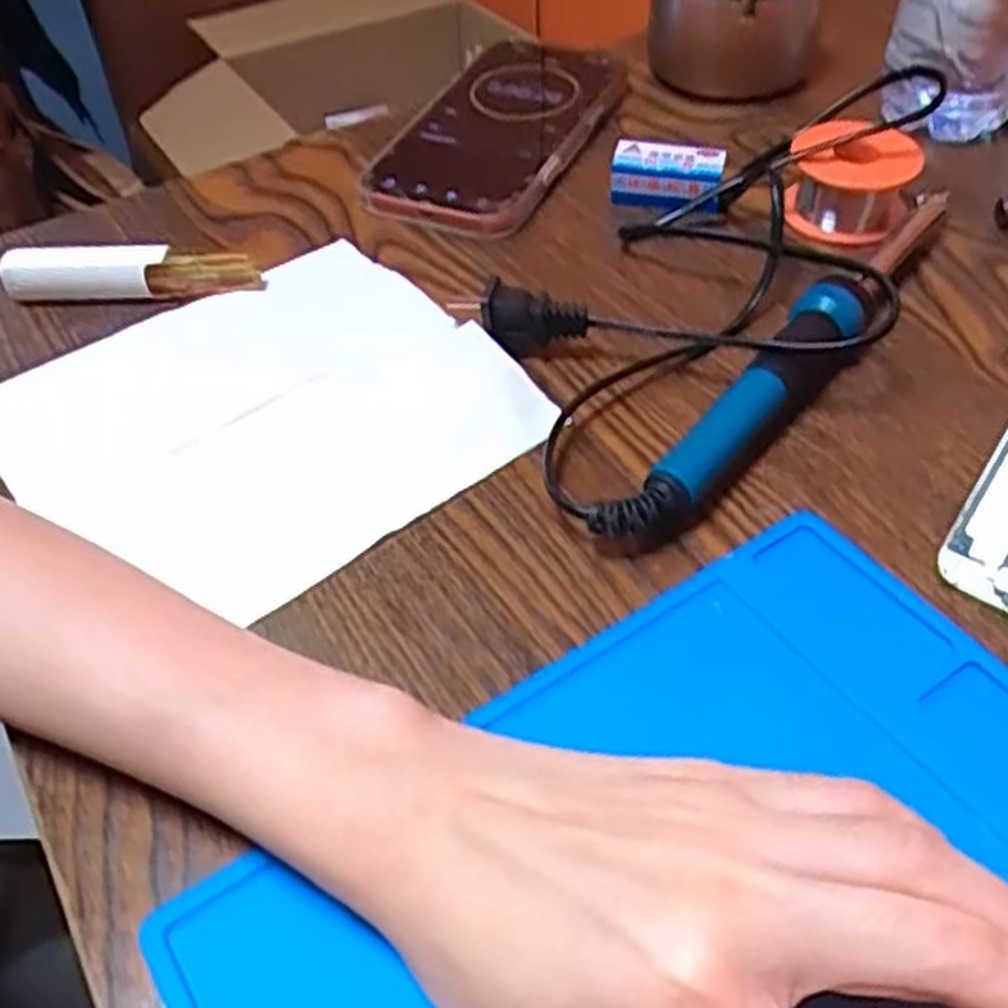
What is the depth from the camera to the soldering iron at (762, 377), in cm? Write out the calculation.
Opposite edges: (946, 194), (617, 536)
Real size across the line of sight ≈ 17.3 cm
Size in the image = √((946 - 617)² + (536 - 194)²) = 475 px
Focal length ≈ 1000 px
Distance from the camera = focal length · real size / size in the image = 1000 · 17.3 / 475 = 36.4 cm
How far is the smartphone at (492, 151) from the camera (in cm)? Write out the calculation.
Opposite edges: (418, 223), (592, 51)
Real size across the line of sight ≈ 12.2 cm
Size in the image = √((592 - 418)² + (223 - 51)²) = 245 px
Distance from the camera = focal length · real size / size in the image = 1000 · 12.2 / 245 = 49.8 cm
